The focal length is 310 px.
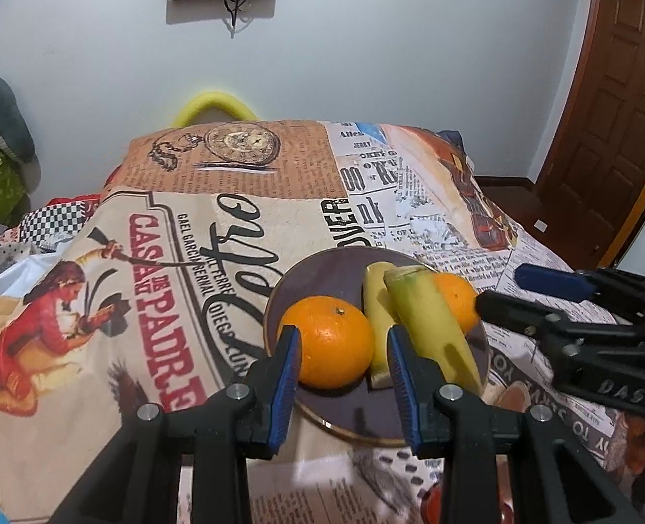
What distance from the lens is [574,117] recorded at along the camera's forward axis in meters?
1.310

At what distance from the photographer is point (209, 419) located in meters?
0.067

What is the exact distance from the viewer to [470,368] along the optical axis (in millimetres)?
188

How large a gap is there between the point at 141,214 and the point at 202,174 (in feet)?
0.366

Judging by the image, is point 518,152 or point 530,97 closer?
point 530,97

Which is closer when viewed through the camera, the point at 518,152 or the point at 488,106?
the point at 488,106

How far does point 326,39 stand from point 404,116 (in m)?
0.542

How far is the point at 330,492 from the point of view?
158 mm

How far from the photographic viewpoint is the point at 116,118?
93.0cm

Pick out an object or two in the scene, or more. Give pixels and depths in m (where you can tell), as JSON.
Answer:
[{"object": "brown wooden door", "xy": [635, 100]}, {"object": "tablecloth", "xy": [171, 243], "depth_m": 0.317}]

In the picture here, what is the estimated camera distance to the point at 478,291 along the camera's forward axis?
11.88 inches

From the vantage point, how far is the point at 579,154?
136.2 centimetres

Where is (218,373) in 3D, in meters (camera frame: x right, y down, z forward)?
(-0.078, 0.082, 0.207)

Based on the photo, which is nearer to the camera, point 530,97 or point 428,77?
point 428,77

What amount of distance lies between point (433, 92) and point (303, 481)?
61.37 inches

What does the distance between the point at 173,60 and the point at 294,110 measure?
1.833 ft

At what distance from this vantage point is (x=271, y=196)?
41.1cm

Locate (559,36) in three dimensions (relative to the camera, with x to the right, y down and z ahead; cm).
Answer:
(143.2, -141.4, 105.9)
